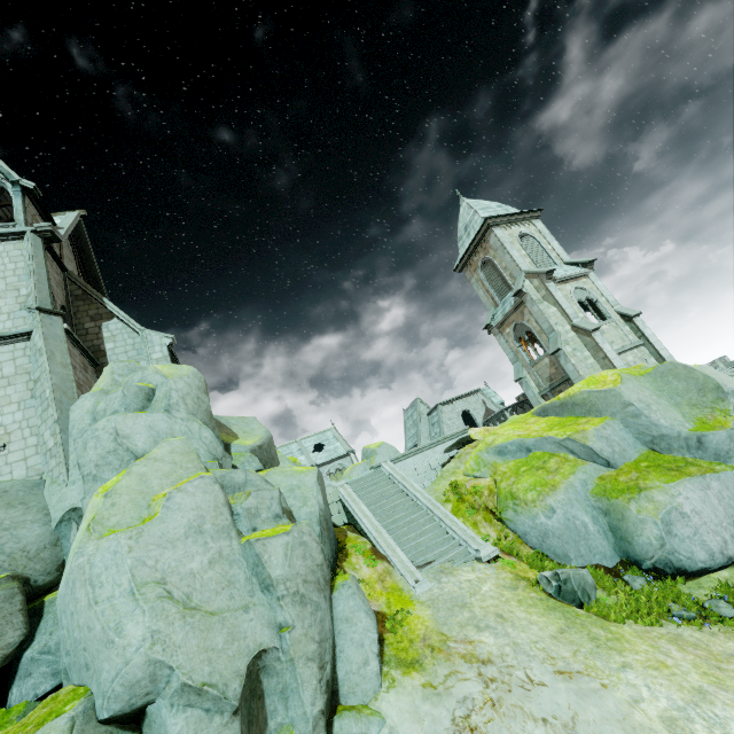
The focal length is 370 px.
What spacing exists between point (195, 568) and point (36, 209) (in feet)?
68.0

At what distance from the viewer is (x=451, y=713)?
7.70 metres

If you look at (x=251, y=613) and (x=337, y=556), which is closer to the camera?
(x=251, y=613)

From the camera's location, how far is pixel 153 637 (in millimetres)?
5969

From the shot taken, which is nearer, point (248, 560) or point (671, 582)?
point (248, 560)

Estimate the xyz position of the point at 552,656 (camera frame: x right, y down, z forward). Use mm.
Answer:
(4298, 6719, 8516)

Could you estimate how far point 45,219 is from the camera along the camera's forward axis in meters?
18.7

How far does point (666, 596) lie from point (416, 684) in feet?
26.9

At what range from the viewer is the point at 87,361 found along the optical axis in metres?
16.1

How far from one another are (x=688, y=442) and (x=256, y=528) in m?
15.8

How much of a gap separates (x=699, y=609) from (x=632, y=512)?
9.11ft

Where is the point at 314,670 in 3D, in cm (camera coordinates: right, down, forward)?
(-104, 607, 735)

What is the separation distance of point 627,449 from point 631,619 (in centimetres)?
702

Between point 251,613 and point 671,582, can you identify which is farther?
point 671,582

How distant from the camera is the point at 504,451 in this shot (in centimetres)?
1730

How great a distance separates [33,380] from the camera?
13.1 metres

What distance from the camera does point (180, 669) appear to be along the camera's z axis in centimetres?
587

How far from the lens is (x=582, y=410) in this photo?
17.2m

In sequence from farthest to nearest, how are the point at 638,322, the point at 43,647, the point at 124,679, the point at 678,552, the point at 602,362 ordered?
the point at 638,322 → the point at 602,362 → the point at 678,552 → the point at 43,647 → the point at 124,679

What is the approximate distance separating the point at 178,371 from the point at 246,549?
7394 millimetres

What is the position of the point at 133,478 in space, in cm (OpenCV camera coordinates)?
(-524, 251, 824)

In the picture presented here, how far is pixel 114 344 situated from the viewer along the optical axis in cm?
1750

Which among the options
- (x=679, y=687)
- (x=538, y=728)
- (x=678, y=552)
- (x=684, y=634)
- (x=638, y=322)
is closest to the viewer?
(x=538, y=728)
